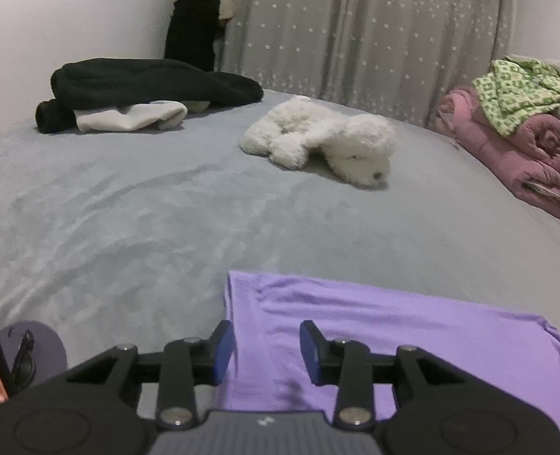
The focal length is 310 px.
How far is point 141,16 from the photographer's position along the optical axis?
155.7 cm

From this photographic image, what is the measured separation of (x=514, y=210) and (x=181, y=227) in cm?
74.2

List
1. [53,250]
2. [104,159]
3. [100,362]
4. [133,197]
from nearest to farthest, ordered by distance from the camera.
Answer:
[100,362]
[53,250]
[133,197]
[104,159]

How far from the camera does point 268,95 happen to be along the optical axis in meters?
1.19

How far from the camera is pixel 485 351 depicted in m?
0.21

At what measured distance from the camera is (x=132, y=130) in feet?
1.88

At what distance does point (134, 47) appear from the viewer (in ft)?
5.40

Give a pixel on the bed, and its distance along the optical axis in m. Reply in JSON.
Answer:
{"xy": [145, 228], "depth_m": 0.289}

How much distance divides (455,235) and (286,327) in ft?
1.07

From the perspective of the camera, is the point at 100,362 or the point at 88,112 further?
the point at 88,112

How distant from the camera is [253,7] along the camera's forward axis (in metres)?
1.91

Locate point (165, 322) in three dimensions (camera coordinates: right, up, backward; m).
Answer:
(-0.081, -0.066, -0.199)

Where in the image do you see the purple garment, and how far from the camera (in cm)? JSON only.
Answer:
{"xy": [391, 334], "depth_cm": 22.2}

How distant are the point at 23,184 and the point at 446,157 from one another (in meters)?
1.07

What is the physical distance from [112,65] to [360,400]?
2.591 ft

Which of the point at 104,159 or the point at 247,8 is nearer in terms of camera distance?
the point at 104,159

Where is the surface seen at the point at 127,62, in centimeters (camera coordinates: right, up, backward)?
(-36.3, 41.3, -60.2)

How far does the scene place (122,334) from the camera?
7.15 inches

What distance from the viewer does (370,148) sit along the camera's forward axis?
1.490 ft
